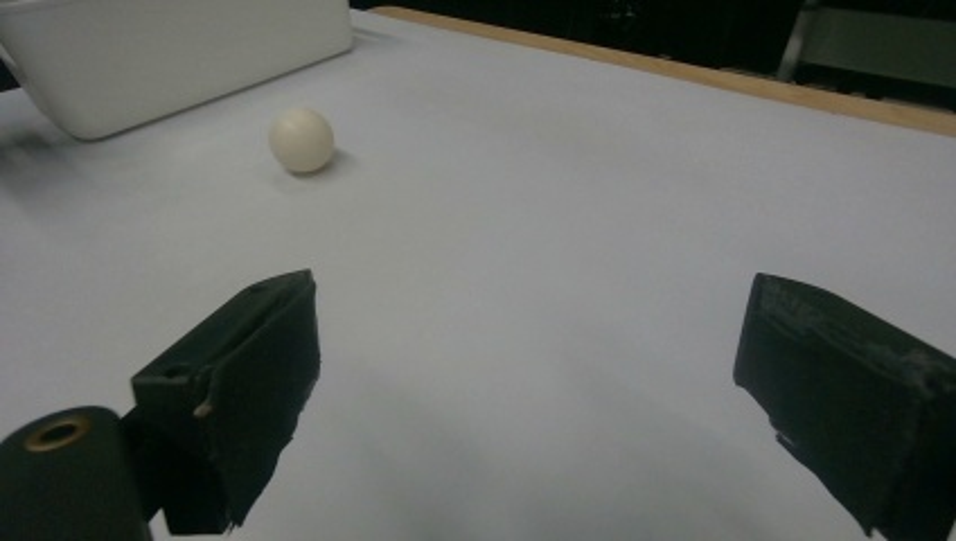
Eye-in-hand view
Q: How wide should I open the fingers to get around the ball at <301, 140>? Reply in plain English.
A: The ball at <301, 140> is approximately 3.8 cm in width.
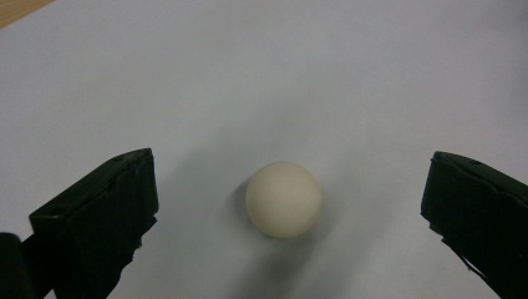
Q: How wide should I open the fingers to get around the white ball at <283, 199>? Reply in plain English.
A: The white ball at <283, 199> is approximately 3.9 cm in width.
